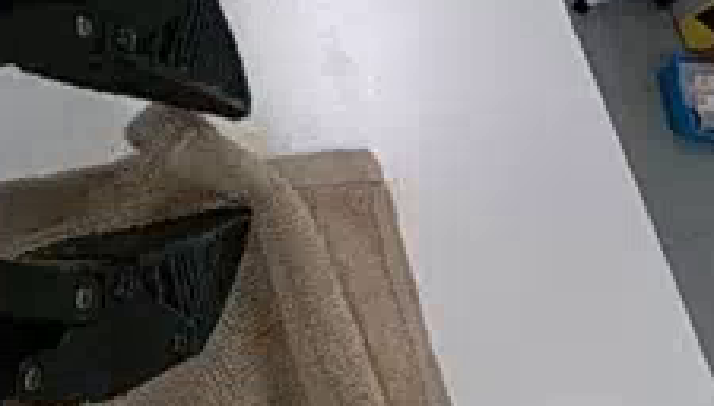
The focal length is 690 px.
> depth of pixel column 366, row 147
10.8 inches
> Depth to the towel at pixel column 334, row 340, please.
9.0 inches
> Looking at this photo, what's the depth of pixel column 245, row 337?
9.1 inches
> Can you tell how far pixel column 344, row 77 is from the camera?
10.9 inches
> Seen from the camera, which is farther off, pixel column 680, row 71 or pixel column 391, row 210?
pixel column 680, row 71
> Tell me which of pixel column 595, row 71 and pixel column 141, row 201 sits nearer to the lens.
pixel column 141, row 201
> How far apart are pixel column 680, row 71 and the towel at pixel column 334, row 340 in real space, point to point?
68.9 inches
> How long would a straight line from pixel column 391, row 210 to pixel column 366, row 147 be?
1.1 inches
